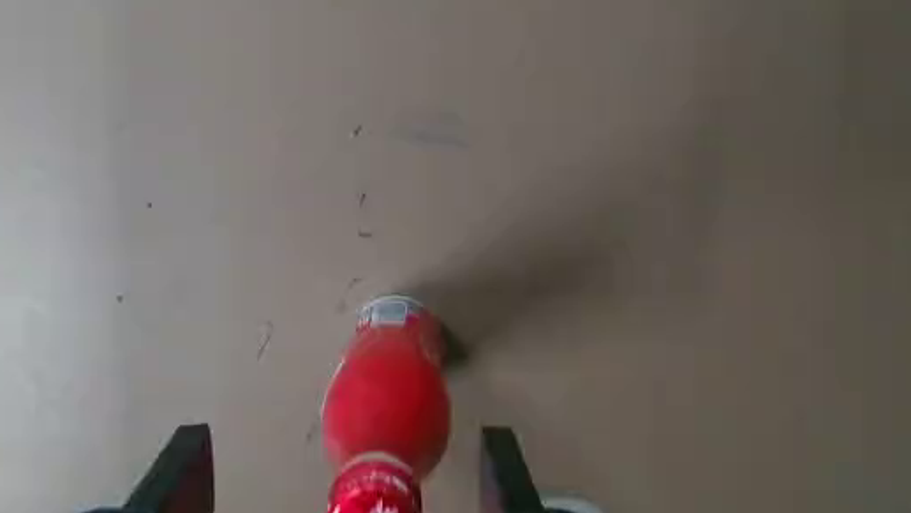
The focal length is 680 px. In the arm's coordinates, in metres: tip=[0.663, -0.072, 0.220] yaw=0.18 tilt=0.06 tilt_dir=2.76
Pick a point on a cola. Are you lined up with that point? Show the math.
Cola: at (385, 431)
Where the gripper would land: (392, 279)
Error right in the image ≈ 0.004 m
Error up in the image ≈ -0.024 m
Image right, in the arm's axes = (cos(yaw), sin(yaw)) = (cos(0.18), sin(0.18)) = (0.984, 0.179)
Image up, in the arm's axes = (-sin(yaw), cos(yaw)) = (-0.179, 0.984)
Move = error right * image right + error up * image up = 0.004 * (0.984, 0.179) + (-0.024) * (-0.179, 0.984) = (0.008, -0.023) m
New position = tip + move = (0.663, -0.072) + (0.008, -0.023) = (0.671, -0.095) m
Length of the move = sqrt(0.008^2 + (-0.023)^2) = 0.024 m
Lined up (within 0.02 m)? 0.024 >= 0.02, so no
